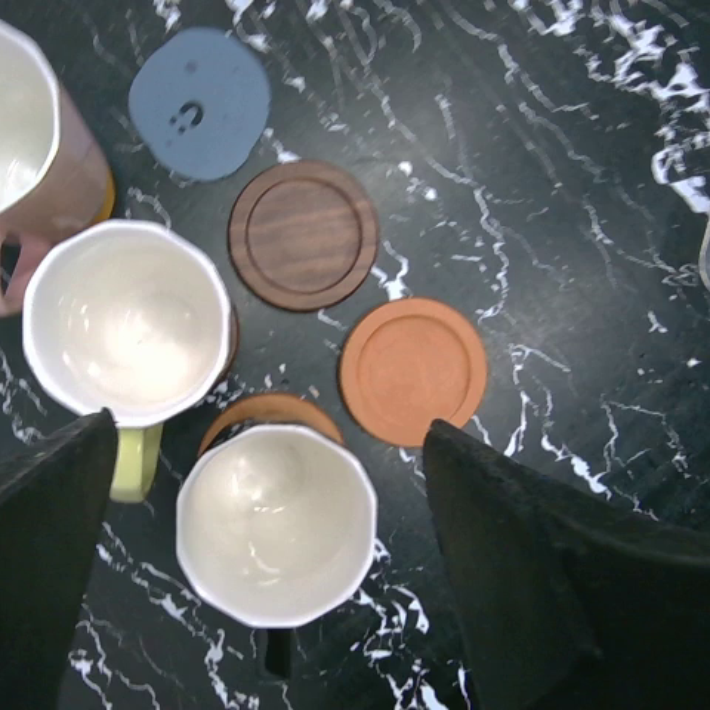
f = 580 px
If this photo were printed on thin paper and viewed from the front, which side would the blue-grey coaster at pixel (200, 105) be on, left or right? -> left
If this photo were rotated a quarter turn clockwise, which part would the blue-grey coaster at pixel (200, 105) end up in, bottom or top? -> top
